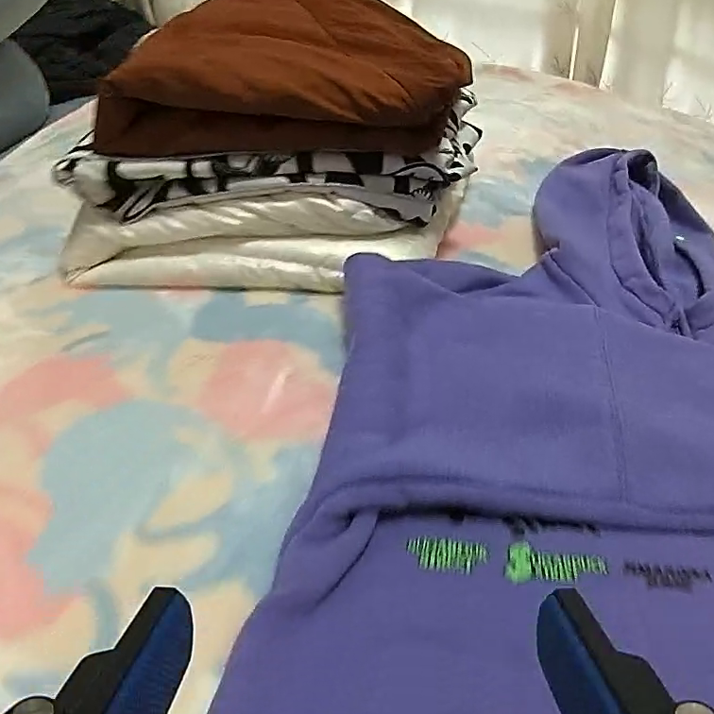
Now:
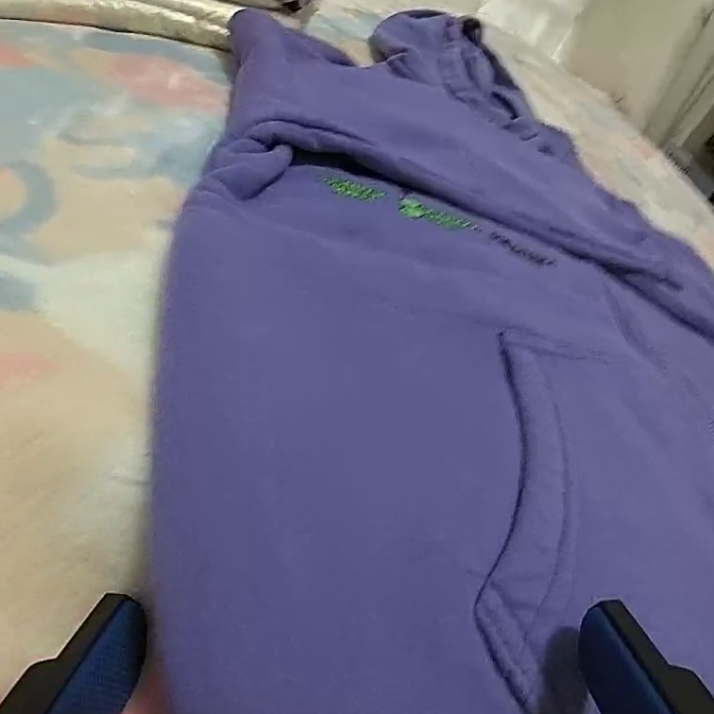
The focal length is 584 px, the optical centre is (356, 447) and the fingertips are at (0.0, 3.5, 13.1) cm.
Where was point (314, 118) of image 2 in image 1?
[401, 463]
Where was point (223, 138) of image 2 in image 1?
[304, 506]
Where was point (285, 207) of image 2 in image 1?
[360, 606]
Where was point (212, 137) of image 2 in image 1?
[297, 500]
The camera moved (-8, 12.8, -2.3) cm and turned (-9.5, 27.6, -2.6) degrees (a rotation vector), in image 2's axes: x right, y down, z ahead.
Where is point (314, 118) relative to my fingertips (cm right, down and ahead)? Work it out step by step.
Same point in image 1: (401, 463)
Lens distortion: too large to triangulate
Depth ≈ 26.1 cm
Right of the camera ≈ -2.1 cm
Down from the camera ≈ -16.6 cm
Offset = (right, down, depth) − fingertips = (-2.1, -16.6, 26.1) − (0.0, 3.5, 13.1) = (-2.1, -20.1, 13.0) cm
Between the fingers? no
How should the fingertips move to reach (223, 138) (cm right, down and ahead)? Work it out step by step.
Same point in image 1: (304, 506)
Lens distortion: too large to triangulate
Depth ≈ 23.5 cm
Right of the camera ≈ -6.1 cm
Down from the camera ≈ -14.1 cm
Offset = (right, down, depth) − fingertips = (-6.1, -14.1, 23.5) − (0.0, 3.5, 13.1) = (-6.1, -17.6, 10.4) cm
Between the fingers? no
